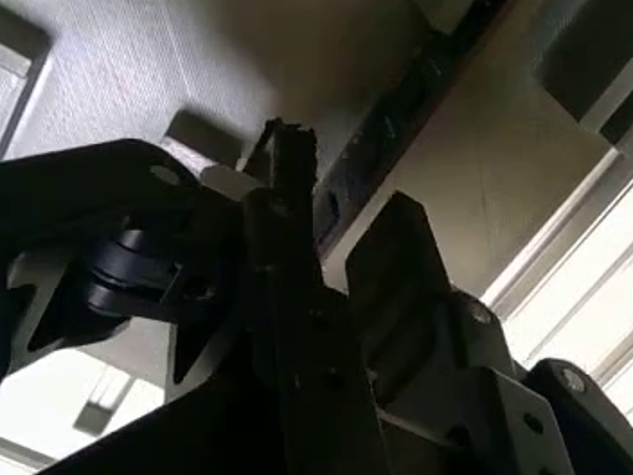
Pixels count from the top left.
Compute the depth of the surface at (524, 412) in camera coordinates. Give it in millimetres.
90 millimetres
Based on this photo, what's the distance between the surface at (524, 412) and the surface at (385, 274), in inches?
1.8 inches
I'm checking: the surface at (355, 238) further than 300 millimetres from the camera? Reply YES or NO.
NO
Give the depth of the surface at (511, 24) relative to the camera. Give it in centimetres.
12.7 centimetres
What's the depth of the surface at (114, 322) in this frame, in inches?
4.5 inches
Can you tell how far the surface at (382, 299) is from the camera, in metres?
0.127 metres
